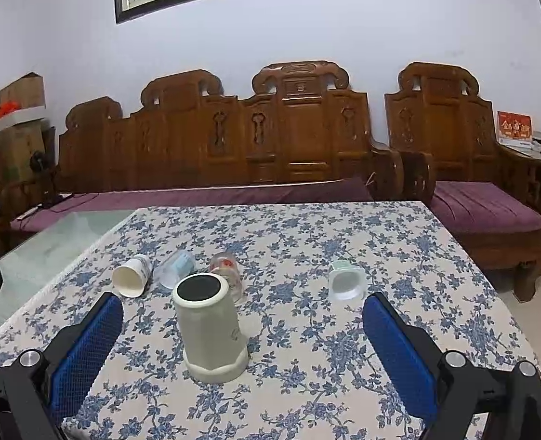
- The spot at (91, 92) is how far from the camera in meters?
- Approximately 1.65m.
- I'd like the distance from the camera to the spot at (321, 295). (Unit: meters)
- Approximately 0.52m.
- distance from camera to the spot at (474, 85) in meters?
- Approximately 1.28m.
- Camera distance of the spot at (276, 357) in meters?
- Approximately 0.39m.
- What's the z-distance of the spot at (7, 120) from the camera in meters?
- Approximately 1.39m.
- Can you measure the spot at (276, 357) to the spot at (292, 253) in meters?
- Approximately 0.30m.
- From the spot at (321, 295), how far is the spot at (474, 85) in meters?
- Approximately 1.61m.
